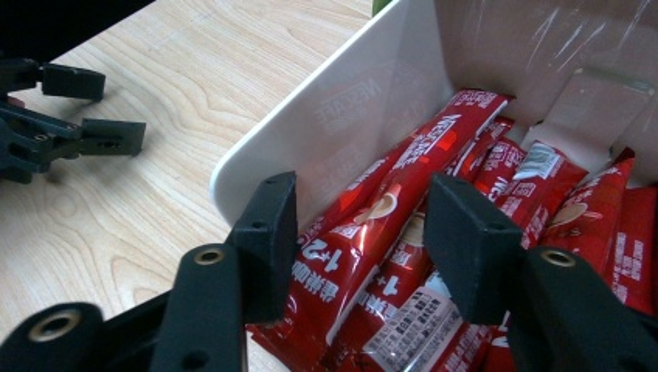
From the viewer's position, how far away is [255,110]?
25.8 centimetres

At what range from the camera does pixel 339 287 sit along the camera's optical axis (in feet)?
0.291

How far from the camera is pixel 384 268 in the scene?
0.099 m

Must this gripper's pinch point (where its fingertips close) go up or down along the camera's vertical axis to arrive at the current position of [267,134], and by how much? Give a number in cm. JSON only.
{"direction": "up", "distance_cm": 2.0}

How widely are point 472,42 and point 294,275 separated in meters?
0.123

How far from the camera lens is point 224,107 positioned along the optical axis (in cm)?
26.5

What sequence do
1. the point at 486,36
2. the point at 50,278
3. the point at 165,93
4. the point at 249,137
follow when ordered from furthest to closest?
the point at 165,93 → the point at 50,278 → the point at 486,36 → the point at 249,137

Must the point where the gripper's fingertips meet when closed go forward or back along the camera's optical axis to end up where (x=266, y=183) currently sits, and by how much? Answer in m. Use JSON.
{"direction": "back", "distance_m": 0.023}

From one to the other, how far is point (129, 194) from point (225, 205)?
0.577 feet

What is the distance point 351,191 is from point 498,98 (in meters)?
0.084

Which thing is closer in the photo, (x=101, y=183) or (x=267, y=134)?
(x=267, y=134)

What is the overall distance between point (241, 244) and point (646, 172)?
16.9 centimetres

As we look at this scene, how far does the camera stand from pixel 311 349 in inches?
3.28

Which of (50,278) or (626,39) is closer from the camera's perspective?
(626,39)

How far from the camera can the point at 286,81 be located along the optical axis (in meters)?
0.272

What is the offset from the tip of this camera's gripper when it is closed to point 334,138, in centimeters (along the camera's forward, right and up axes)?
(0.3, -0.7, 2.3)

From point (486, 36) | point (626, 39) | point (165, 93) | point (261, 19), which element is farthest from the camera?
point (261, 19)

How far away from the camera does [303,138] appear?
102mm

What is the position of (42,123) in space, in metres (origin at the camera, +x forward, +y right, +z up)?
(0.191, -0.163, 0.036)

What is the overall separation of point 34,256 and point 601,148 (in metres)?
0.313

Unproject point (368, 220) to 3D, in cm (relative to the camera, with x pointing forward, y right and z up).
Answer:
(10.1, 1.2, -1.1)

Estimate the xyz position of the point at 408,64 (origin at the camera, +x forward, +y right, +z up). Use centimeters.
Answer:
(13.0, 3.1, 4.7)

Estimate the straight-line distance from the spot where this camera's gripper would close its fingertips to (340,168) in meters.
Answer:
0.020

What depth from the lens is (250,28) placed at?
1.052ft

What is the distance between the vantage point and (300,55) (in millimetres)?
288

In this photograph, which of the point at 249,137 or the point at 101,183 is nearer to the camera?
the point at 249,137

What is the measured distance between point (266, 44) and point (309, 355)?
28.3cm
